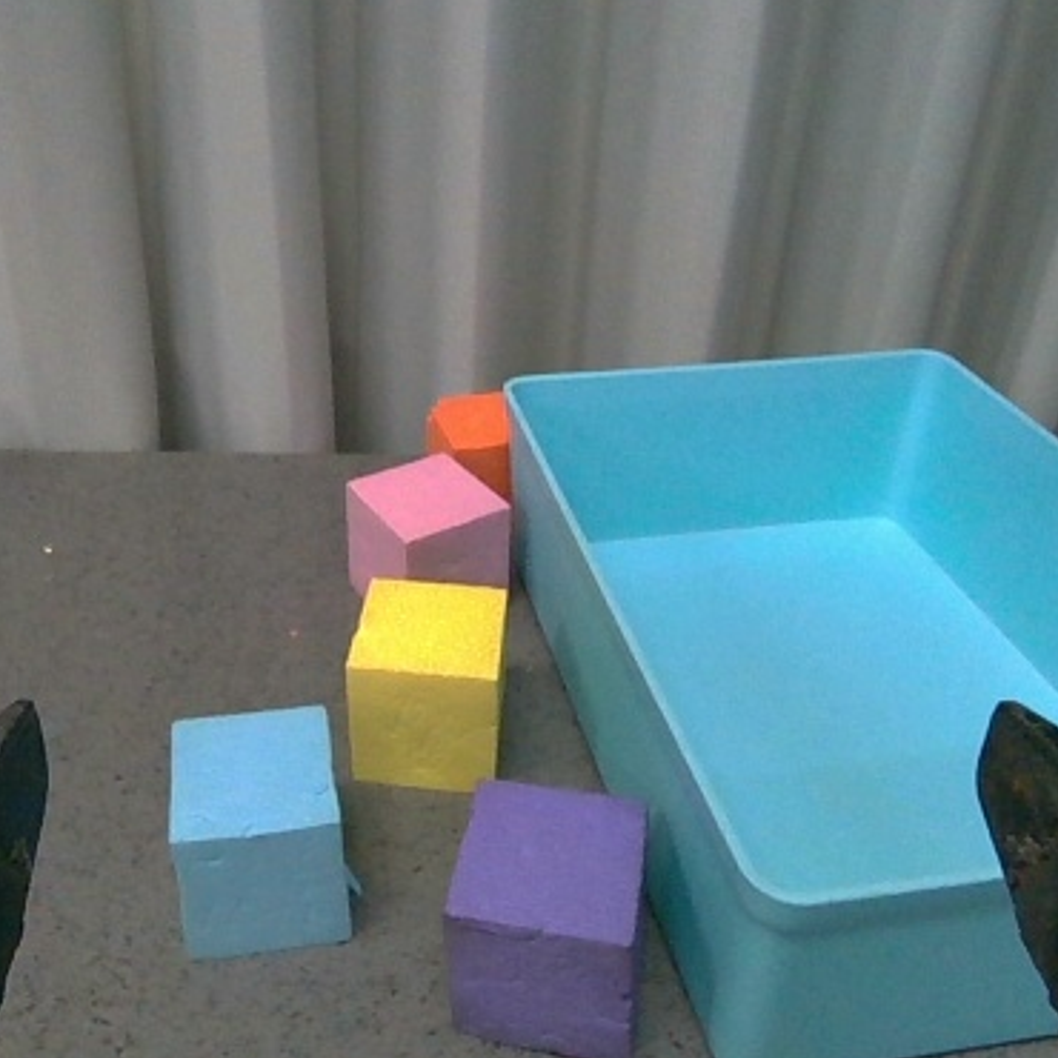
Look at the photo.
In which direction, right or left, would the turquoise bin located at [799, 564] travel across the frame if it were brought toward the middle?
Options: left | right
Answer: left
If the yellow cube located at [424, 676] slides right in the image, does the sideways gap between it and the blue block located at [258, 822] get smaller?
Options: no | yes
Answer: no
I want a half-size crop that includes the part of the turquoise bin located at [799, 564]. Which half do I discard, right or left?
Options: right | left
Answer: left
Suppose a straight sweep across the picture passes the blue block located at [258, 822] and then the yellow cube located at [424, 676]. Does it end on the right or left side?
Options: left | right
Answer: right
